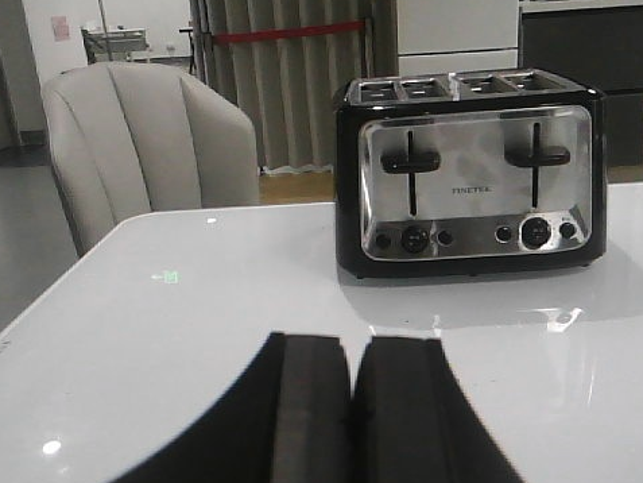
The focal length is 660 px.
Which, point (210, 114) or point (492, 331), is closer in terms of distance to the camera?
point (492, 331)

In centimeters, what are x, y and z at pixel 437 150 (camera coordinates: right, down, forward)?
(10.6, -8.3, 59.9)

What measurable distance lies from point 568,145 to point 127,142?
117.8 cm

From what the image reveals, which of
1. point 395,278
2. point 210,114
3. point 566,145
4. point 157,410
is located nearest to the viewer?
point 157,410

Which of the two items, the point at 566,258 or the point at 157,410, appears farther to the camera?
the point at 566,258

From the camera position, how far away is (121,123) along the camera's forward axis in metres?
1.54

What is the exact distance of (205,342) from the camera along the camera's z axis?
568 millimetres

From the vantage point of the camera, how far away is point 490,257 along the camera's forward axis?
61.9 centimetres

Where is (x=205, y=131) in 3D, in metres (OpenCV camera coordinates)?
(-0.277, -0.264, 1.602)

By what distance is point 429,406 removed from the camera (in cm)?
9.4

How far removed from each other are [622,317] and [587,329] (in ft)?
0.12

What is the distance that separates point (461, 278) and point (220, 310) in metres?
0.23

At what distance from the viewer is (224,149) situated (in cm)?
160.1

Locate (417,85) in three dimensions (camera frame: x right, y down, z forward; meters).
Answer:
(0.107, -0.175, 0.736)

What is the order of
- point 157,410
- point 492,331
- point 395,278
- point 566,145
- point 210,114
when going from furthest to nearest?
point 210,114, point 395,278, point 566,145, point 492,331, point 157,410

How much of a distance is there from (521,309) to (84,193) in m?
1.10

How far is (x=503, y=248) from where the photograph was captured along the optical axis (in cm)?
61.8

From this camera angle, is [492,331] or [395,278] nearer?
[492,331]

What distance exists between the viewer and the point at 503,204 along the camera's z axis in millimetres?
613

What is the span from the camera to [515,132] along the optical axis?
23.19 inches

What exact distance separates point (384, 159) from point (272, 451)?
20.84 inches

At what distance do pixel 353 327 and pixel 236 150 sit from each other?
1.09 meters

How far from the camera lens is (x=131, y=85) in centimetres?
156.0
